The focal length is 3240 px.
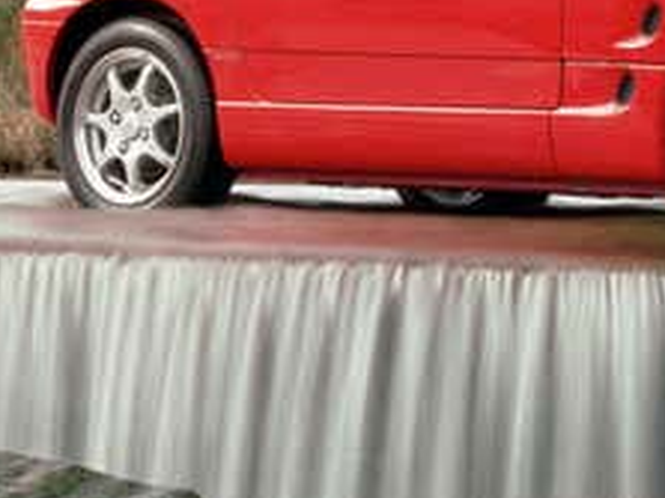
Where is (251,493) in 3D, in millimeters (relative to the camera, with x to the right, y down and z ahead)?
(-238, 724, 9633)

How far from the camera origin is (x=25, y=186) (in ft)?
47.6

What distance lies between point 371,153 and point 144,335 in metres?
1.03

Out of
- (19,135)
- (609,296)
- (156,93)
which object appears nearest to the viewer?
(609,296)

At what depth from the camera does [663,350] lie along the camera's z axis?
9053mm

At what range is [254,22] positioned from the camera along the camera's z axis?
10.7 meters

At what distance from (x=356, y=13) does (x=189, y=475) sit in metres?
1.62

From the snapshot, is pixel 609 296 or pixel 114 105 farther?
pixel 114 105

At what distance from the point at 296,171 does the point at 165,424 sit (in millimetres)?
1257

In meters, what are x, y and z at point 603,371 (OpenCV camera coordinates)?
(0.76, 0.35, 9.10)

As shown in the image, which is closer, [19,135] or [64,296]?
[64,296]

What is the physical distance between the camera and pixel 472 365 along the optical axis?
929 cm

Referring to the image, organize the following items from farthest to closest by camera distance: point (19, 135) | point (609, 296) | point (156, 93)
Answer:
point (19, 135), point (156, 93), point (609, 296)

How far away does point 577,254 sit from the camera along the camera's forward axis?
378 inches

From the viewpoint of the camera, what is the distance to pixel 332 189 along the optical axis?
13823mm

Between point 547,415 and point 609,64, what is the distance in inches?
45.5

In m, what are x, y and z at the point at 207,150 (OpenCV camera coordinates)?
(-0.42, -0.33, 11.00)

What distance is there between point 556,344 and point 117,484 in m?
1.29

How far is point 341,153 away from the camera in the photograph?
1047 cm

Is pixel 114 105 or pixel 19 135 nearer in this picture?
pixel 114 105

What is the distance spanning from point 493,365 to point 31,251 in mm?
1699

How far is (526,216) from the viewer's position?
11.6 m

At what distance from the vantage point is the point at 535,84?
388 inches
